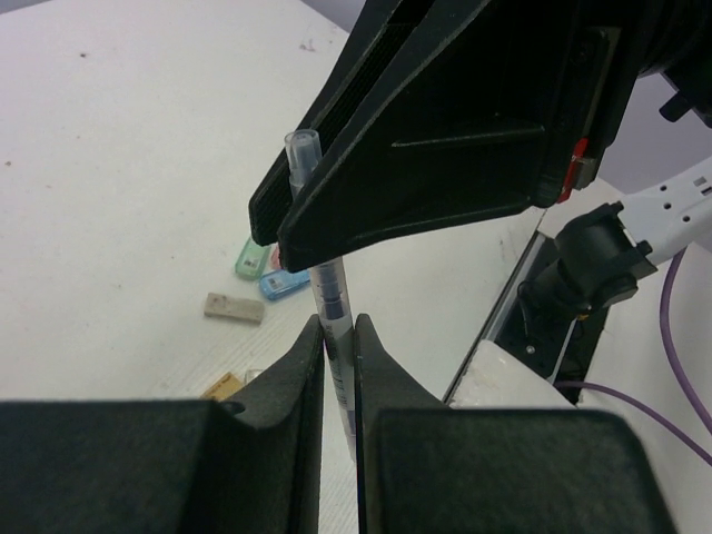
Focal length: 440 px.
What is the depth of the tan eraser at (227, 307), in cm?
41.0
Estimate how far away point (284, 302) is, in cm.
44.0
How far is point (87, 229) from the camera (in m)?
0.420
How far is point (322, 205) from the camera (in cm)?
9.7
